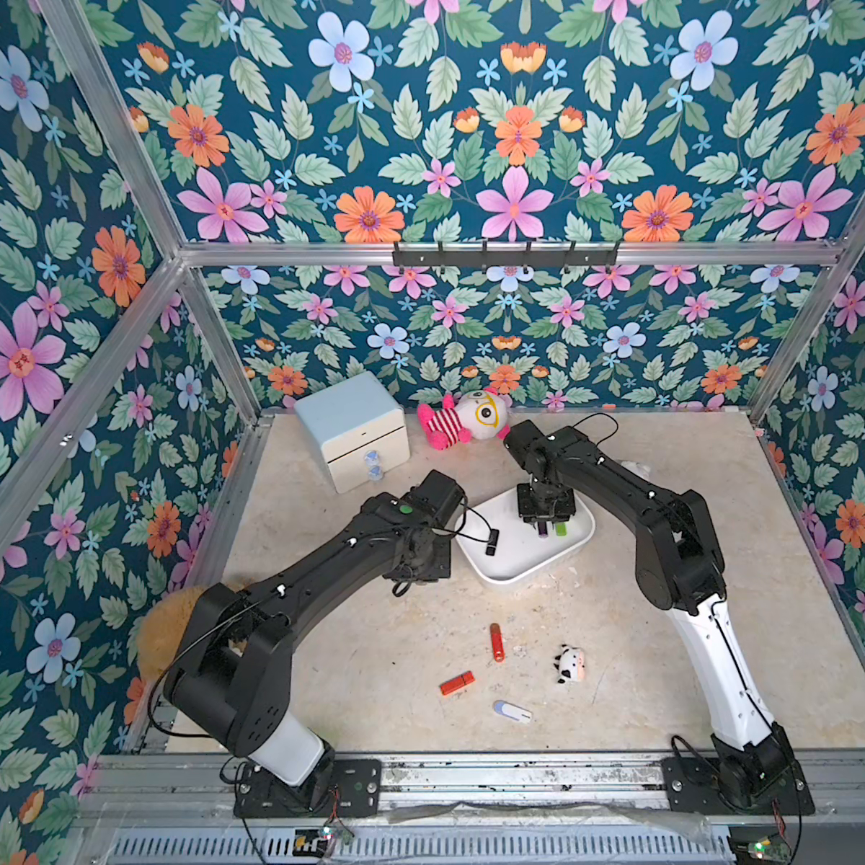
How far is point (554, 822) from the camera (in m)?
0.726
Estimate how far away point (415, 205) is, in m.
0.897
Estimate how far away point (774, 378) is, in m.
1.168
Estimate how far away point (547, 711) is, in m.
0.822
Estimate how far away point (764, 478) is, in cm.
112.1
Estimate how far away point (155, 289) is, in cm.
87.4
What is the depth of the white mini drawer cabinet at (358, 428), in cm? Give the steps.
Edge pixels: (335, 383), (381, 474)
Actual span ≈ 20.1 cm
Span in pixels = √((381 − 335)² + (474 − 383)²) = 102 px
Focal length ≈ 530 px
Distance = focal length × actual span ÷ span in pixels = 530 × 20.1 ÷ 102 = 104.4 cm
